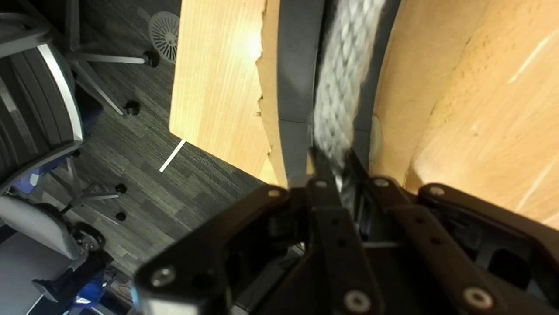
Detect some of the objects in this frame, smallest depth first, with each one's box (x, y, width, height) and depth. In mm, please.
1. gray office chair: [0, 12, 126, 200], 1172 mm
2. gray office chair: [18, 0, 141, 116], 1413 mm
3. gray office chair: [0, 196, 106, 106], 1893 mm

